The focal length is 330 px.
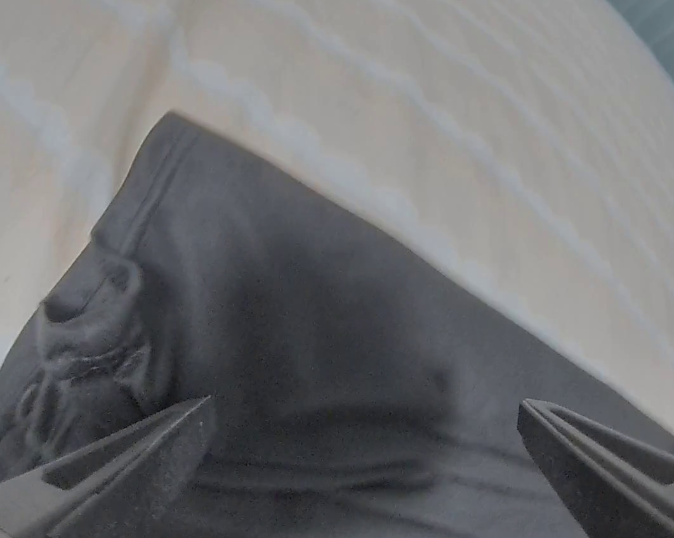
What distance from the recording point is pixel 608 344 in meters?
0.181

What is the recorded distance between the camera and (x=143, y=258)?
10.6 cm

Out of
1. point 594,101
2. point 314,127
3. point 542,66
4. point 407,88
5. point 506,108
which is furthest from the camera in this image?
point 594,101

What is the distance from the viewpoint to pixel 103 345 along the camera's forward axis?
92 mm

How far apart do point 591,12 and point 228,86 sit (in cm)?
76.9

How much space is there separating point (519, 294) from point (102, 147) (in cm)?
20.7

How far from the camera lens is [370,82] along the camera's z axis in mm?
163

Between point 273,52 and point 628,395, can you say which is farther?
point 628,395

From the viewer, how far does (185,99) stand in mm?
126

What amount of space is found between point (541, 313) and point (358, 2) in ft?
0.755

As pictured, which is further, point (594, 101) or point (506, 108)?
point (594, 101)

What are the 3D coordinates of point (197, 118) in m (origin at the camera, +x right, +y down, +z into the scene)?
(-0.060, -0.062, 0.126)

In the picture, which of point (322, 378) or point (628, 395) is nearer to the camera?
point (322, 378)

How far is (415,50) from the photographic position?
18.4cm

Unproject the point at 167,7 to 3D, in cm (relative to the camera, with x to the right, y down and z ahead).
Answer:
(-9.2, -13.4, 13.1)

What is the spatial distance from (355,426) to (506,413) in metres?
0.080

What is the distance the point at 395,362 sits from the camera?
12.9cm

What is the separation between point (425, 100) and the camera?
17.4 centimetres

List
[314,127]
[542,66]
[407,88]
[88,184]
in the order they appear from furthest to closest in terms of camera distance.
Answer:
[542,66]
[407,88]
[314,127]
[88,184]

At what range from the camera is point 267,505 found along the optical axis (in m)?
0.101

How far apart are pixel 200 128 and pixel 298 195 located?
0.050 metres

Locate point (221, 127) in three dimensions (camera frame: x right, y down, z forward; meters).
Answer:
(-0.050, -0.059, 0.129)

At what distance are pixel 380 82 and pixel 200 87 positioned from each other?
0.096 metres
